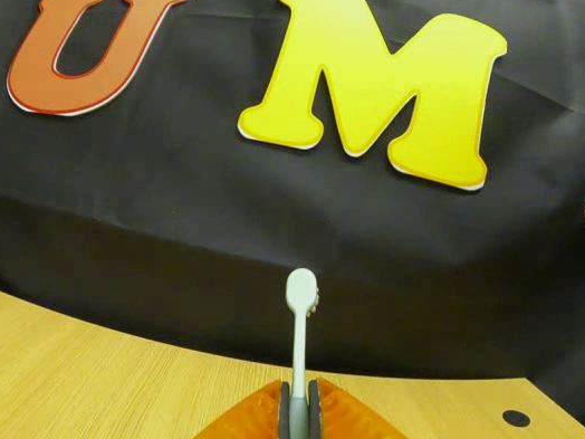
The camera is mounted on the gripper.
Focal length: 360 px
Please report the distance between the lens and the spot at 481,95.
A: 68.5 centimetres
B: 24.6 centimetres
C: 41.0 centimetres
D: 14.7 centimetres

C: 41.0 centimetres

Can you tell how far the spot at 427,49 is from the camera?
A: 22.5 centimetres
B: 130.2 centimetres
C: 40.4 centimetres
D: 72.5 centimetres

C: 40.4 centimetres

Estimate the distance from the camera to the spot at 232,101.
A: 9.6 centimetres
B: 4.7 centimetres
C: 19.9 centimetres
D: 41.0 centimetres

D: 41.0 centimetres

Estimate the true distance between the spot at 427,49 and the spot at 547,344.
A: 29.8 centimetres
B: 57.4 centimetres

B: 57.4 centimetres

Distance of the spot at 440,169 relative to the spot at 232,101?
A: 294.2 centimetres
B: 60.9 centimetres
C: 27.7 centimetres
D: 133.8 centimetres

C: 27.7 centimetres

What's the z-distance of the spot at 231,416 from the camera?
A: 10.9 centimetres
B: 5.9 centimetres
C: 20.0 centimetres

A: 10.9 centimetres

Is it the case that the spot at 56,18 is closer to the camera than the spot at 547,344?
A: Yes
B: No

A: Yes

